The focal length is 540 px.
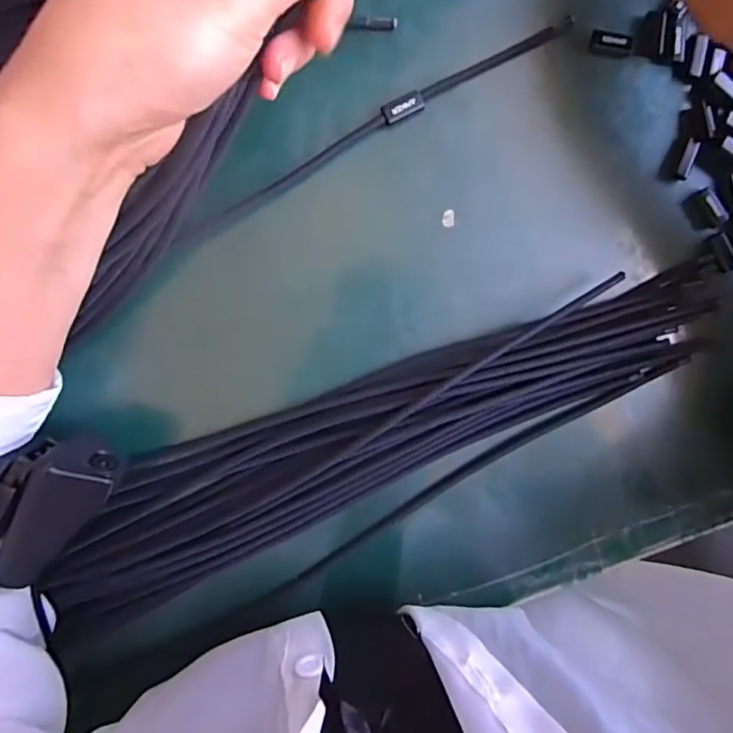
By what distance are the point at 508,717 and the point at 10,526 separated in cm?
20.7

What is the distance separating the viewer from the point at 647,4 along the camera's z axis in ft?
0.81

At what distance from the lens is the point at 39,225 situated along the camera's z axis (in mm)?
179

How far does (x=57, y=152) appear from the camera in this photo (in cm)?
16.2

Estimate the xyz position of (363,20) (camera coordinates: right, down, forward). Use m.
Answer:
(-0.001, -0.159, 0.245)

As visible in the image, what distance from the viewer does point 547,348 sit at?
0.26 meters

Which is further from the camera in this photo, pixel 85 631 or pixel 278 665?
pixel 85 631

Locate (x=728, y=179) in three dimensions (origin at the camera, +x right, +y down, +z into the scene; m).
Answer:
(0.179, -0.093, 0.257)

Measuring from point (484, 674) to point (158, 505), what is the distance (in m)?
0.16

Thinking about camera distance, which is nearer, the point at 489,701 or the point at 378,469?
the point at 489,701

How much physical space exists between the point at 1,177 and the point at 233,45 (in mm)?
79

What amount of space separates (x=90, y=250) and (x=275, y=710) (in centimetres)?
18.6

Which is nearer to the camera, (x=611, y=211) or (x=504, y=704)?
(x=504, y=704)

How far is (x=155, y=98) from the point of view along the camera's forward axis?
159 millimetres

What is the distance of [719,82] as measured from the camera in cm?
24.8

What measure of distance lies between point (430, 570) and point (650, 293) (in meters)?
0.19

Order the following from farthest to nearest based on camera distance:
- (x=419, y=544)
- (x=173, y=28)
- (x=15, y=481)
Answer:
(x=419, y=544) → (x=15, y=481) → (x=173, y=28)

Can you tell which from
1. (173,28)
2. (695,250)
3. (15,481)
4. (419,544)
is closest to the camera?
(173,28)

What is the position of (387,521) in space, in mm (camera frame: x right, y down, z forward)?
(12, 81, 287)

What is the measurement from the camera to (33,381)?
0.726 ft

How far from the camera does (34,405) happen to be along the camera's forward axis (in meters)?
0.23

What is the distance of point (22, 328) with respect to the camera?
0.20 metres

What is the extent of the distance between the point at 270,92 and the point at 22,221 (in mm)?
100
